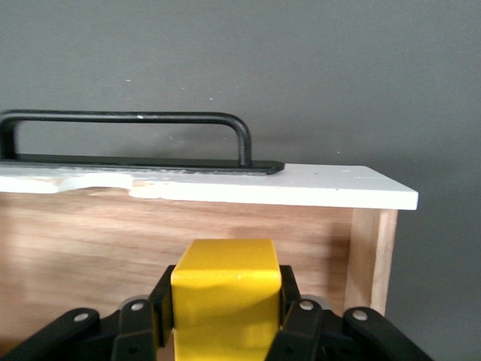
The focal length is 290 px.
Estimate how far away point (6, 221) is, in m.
0.23
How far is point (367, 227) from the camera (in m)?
0.19
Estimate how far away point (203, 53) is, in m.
0.30
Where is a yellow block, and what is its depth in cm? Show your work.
Position in the image: (224, 280)
Endpoints: (173, 300), (279, 300)
Apparent size = 279 - 173 = 106 px
Real size: about 4.7 cm
Depth = focal length * real size / apparent size = 290 * 4.7 / 106 = 12.9 cm
